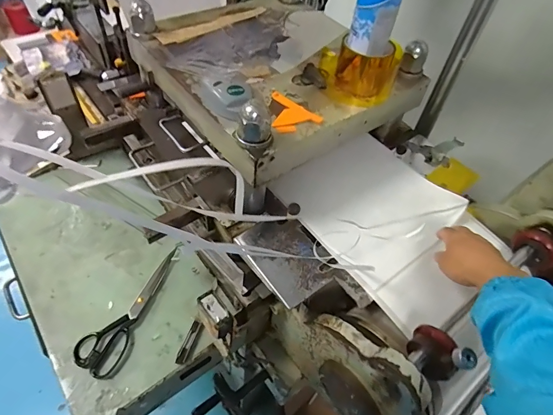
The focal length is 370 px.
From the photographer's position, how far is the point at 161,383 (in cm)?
59.2

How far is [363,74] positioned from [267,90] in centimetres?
16.4

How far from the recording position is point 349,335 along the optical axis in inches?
20.03

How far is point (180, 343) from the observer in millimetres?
623

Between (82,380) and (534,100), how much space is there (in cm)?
131.1

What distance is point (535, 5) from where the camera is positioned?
0.996 meters

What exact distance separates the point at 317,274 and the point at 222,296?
0.214 m

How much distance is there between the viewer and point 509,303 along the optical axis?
37.2cm

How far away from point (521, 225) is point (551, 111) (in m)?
0.611

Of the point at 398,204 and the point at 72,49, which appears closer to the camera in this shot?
the point at 398,204

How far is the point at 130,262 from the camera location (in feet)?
2.337

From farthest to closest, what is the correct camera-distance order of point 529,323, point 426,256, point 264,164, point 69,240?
1. point 69,240
2. point 426,256
3. point 264,164
4. point 529,323

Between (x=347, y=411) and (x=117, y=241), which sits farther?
(x=117, y=241)

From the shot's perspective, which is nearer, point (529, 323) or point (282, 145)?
point (529, 323)

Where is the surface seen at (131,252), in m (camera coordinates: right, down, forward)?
(-0.287, 0.090, 0.726)

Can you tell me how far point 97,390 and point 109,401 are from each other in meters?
0.027

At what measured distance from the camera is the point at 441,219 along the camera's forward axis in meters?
0.646

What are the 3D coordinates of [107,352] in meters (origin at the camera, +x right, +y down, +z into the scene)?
(-0.279, 0.238, 0.602)

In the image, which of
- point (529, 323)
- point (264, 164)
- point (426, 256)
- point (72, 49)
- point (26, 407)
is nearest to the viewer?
point (529, 323)

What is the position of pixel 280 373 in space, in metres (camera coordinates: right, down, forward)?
(0.008, 0.334, 0.737)

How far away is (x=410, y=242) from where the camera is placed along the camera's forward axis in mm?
627

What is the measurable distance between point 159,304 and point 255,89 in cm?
41.8

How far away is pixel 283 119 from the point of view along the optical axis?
1.860ft
